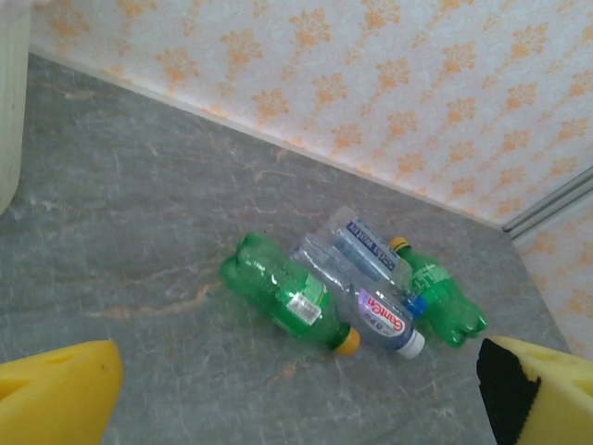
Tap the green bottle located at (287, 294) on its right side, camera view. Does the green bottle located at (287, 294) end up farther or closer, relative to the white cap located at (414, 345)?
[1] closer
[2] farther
2

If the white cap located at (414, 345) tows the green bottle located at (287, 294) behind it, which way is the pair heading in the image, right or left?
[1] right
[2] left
1

